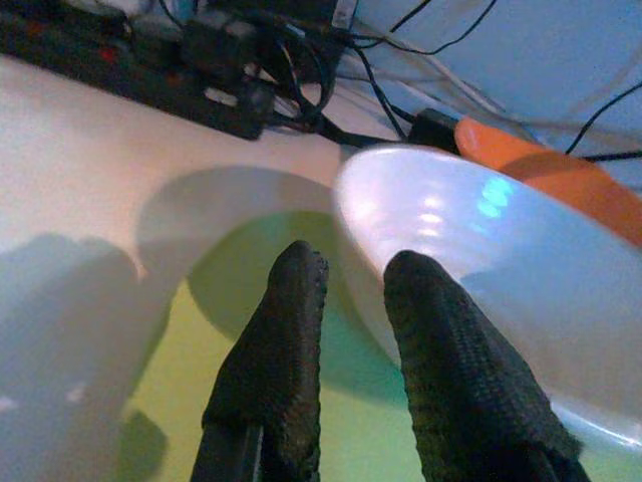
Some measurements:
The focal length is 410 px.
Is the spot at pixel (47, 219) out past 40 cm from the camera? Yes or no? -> no
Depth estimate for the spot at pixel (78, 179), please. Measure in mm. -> It's about 219 mm away.
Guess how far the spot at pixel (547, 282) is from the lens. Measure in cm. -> The spot at pixel (547, 282) sits about 20.4 cm away.
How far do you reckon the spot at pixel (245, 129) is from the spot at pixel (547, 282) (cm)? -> 23.2 cm or so.
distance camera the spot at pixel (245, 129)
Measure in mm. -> I'd estimate 315 mm.
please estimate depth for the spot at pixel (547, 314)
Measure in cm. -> About 19.8 cm.
